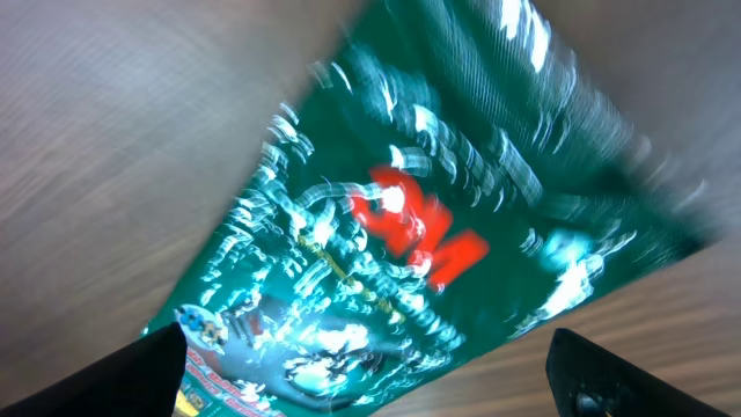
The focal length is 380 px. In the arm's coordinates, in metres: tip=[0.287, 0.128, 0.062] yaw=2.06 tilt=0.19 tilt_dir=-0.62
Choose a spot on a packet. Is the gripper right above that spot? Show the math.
Packet: at (444, 213)
Where the gripper would land: (398, 204)
Offset right in the image ≈ 0.019 m
Offset up in the image ≈ -0.003 m
Image right, in the arm's axes = (cos(yaw), sin(yaw)) = (cos(2.06), sin(2.06)) = (-0.470, 0.883)
Image up, in the arm's axes = (-sin(yaw), cos(yaw)) = (-0.883, -0.470)
Move = offset right × image right + offset up × image up = 0.019 × (-0.470, 0.883) + (-0.003) × (-0.883, -0.470) = (-0.006, 0.018) m
New position = tip + move = (0.287, 0.128) + (-0.006, 0.018) = (0.281, 0.146) m
Distance to move = √((-0.006)² + 0.018²) = 0.019 m
Lined up (within 0.02 m)? 0.019 < 0.02, so yes
